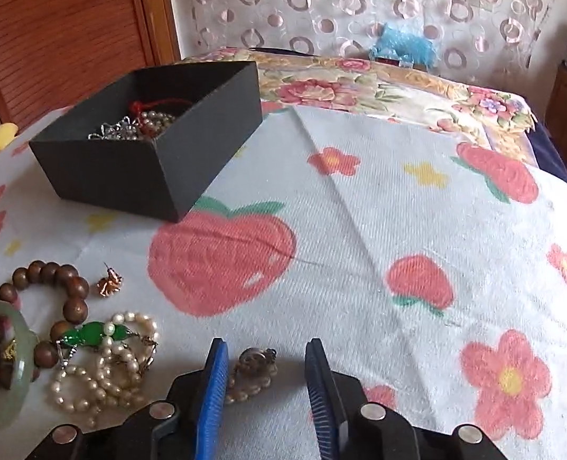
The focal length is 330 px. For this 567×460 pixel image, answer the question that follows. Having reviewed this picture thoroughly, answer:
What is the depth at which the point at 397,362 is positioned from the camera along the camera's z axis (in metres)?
0.12

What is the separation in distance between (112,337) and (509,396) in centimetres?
18.3

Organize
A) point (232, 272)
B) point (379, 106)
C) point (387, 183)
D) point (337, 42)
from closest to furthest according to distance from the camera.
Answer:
point (232, 272)
point (387, 183)
point (379, 106)
point (337, 42)

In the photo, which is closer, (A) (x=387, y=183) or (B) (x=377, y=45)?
(A) (x=387, y=183)

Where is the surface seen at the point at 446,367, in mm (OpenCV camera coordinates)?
(71, 56, 118)

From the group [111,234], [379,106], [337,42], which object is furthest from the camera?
[337,42]

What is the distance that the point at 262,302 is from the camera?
145 mm

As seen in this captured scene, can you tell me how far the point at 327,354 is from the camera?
126 mm

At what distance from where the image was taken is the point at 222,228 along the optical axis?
179 millimetres

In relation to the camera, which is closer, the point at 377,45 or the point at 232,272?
the point at 232,272

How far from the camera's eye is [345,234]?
0.569ft

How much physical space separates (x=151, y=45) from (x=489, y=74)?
1.80 metres

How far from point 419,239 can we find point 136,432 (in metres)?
0.16

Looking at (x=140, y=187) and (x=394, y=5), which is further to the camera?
(x=394, y=5)

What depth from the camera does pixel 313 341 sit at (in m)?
0.12

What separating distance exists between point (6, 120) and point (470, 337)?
1.08 meters

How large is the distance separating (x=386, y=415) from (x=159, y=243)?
0.15 m

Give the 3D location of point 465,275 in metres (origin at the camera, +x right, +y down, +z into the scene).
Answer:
(0.096, 0.021, 0.151)

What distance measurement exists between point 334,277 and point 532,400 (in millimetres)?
117

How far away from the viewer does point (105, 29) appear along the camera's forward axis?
0.90 meters

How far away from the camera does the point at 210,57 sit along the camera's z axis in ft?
4.11

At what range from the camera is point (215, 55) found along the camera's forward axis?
4.154ft

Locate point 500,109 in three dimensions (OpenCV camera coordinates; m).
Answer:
(0.794, -0.470, 0.946)
